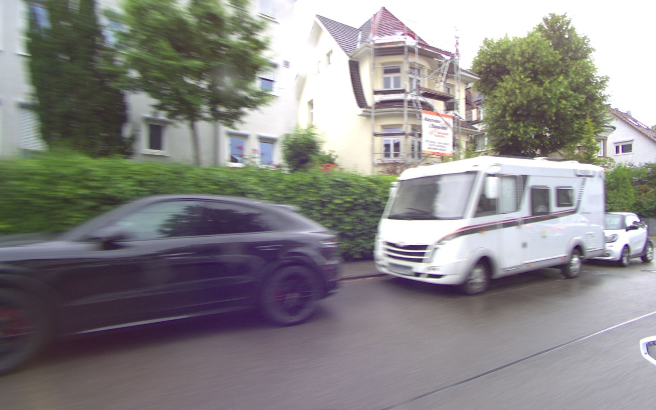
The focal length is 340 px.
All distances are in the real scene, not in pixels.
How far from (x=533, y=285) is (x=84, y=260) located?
294 inches

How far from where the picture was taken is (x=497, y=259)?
6333 mm

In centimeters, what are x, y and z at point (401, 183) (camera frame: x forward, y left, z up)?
(791, -168, 54)

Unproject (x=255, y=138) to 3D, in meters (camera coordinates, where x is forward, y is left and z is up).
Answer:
(12.66, 2.83, 2.50)

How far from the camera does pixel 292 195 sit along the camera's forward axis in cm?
841

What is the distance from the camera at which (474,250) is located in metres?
5.92

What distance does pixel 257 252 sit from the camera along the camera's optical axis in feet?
13.4

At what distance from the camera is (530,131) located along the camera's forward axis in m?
21.7

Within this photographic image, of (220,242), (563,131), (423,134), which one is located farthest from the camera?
(563,131)

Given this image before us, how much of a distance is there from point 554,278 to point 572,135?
18.1 metres

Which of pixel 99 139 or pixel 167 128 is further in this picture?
pixel 167 128

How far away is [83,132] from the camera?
23.9 ft

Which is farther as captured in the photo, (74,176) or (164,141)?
(164,141)

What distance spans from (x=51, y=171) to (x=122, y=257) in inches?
160

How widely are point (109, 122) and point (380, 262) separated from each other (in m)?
6.82

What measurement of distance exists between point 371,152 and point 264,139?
255 inches

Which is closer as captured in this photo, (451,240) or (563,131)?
(451,240)

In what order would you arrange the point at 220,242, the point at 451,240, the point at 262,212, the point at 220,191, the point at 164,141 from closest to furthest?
the point at 220,242
the point at 262,212
the point at 451,240
the point at 220,191
the point at 164,141

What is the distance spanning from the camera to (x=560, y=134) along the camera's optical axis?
21518mm

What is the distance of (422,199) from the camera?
8.39 m

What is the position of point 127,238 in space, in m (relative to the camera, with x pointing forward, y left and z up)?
(3.54, 2.13, -0.32)

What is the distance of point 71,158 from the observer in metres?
6.28

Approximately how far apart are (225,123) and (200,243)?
6859 millimetres
